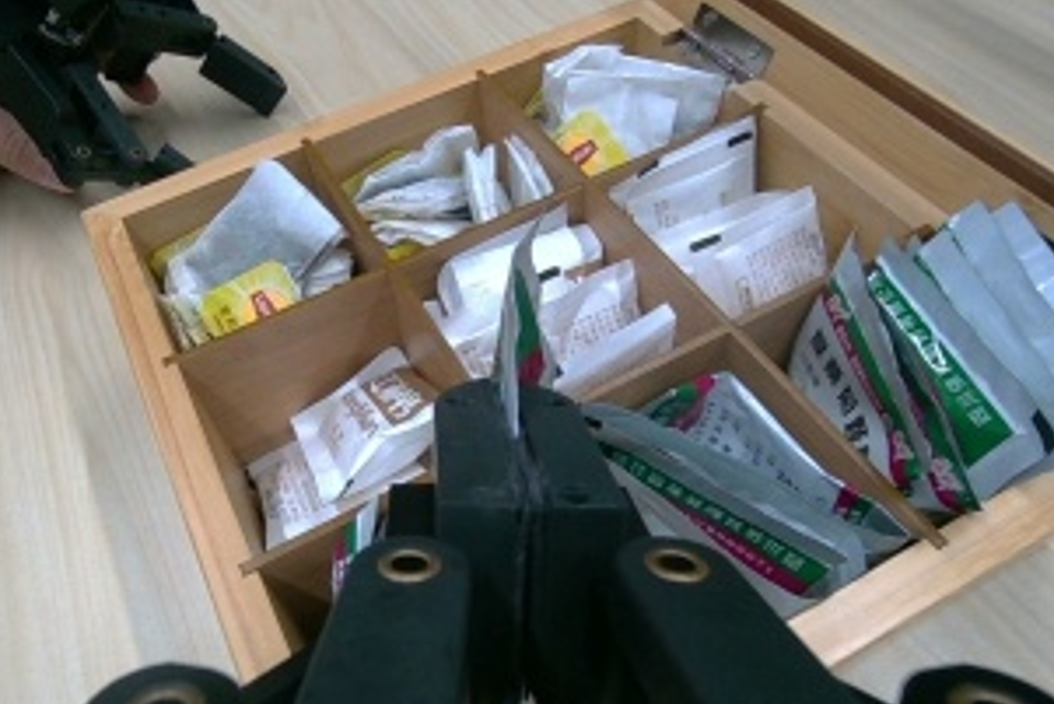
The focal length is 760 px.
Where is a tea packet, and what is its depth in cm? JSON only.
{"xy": [365, 432], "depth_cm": 21.7}
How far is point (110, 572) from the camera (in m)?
0.261
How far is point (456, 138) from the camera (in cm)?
27.6
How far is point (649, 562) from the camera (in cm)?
7.2
